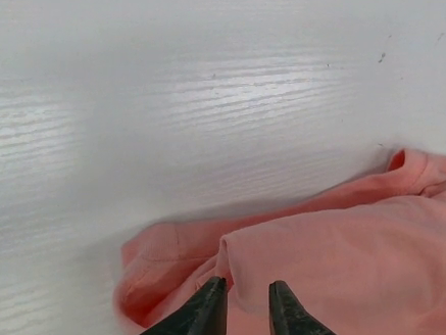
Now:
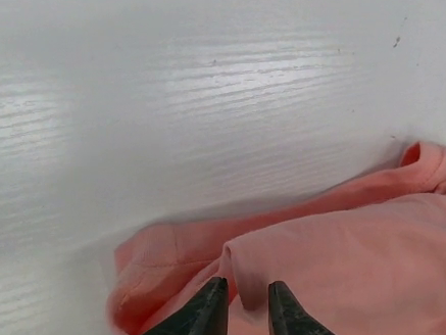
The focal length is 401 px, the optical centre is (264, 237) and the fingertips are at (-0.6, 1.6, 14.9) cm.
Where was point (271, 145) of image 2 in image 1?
[266, 152]
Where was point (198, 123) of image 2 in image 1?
[198, 131]
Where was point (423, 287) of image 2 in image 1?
[407, 282]
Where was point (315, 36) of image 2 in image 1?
[306, 52]
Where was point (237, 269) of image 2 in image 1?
[233, 261]
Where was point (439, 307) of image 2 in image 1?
[424, 302]
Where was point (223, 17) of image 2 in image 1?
[221, 36]
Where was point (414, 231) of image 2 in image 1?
[398, 229]
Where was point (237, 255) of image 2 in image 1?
[233, 249]
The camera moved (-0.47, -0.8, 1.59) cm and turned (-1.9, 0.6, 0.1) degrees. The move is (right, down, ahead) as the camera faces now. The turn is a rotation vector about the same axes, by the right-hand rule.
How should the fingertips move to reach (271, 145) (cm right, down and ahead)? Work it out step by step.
In image 1: (266, 152)
Lens distortion: small
Without the rotation = (266, 152) rotated by (1.9, -0.6, -0.1) degrees = (262, 138)
Parallax in x = 262 - 271 = -9 px, too small to triangulate
Estimated depth ≈ 20.3 cm
Right of the camera = (x - centre x) × depth / focal length = (271 - 264) × 20.3 / 401 = 0.4 cm
Down from the camera = (y - centre y) × depth / focal length = (145 - 237) × 20.3 / 401 = -4.7 cm
Offset = (right, down, depth) - fingertips = (0.4, -4.7, 20.3) - (-0.6, 1.6, 14.9) = (1.0, -6.3, 5.4) cm
Is that point where the fingertips would close? no
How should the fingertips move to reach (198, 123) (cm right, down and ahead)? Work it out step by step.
In image 1: (198, 131)
Lens distortion: small
Without the rotation = (198, 131) rotated by (1.9, -0.6, -0.1) degrees = (193, 117)
Parallax in y = 117 - 123 = -6 px, too small to triangulate
Estimated depth ≈ 18.6 cm
Right of the camera = (x - centre x) × depth / focal length = (198 - 264) × 18.6 / 401 = -3.1 cm
Down from the camera = (y - centre y) × depth / focal length = (123 - 237) × 18.6 / 401 = -5.3 cm
Offset = (right, down, depth) - fingertips = (-3.1, -5.3, 18.6) - (-0.6, 1.6, 14.9) = (-2.5, -6.9, 3.7) cm
Is that point where the fingertips would close? no
